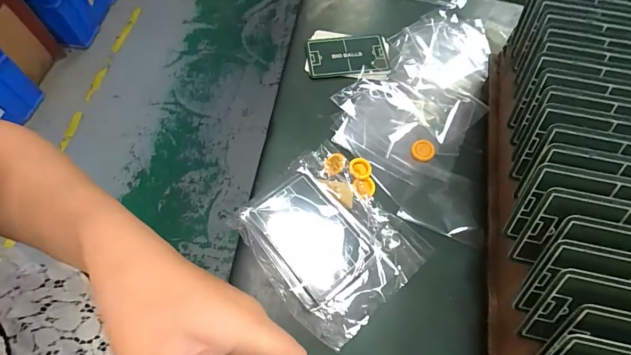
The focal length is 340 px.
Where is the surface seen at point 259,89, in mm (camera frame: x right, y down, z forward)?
(-208, -325, 1269)

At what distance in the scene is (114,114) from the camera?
4.113 ft

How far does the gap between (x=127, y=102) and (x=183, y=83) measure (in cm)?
21.2

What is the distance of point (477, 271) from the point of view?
0.263 meters

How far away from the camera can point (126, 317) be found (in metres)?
0.171

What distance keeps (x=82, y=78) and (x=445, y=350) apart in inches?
62.94

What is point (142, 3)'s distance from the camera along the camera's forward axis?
1.591m

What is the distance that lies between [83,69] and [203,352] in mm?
1581

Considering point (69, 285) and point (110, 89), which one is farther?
point (110, 89)

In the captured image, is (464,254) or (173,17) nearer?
(464,254)

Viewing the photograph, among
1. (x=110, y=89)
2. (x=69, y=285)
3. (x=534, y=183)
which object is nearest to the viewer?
(x=534, y=183)

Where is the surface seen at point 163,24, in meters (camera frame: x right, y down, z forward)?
(-0.662, -0.665, 1.491)

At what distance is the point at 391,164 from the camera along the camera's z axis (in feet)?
1.018

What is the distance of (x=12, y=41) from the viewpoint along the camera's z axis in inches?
49.95

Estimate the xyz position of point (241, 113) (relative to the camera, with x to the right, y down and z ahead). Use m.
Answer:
(-0.267, -0.230, 1.239)

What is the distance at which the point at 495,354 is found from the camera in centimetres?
22.5

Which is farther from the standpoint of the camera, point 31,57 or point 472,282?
point 31,57

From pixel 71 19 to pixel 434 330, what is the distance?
1.631 metres

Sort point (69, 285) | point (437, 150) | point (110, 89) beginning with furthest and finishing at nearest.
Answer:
point (110, 89) > point (69, 285) > point (437, 150)

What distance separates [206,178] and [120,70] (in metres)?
0.675

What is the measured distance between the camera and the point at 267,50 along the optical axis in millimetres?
1388

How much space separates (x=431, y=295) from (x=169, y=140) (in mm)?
1145

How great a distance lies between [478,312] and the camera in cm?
24.9
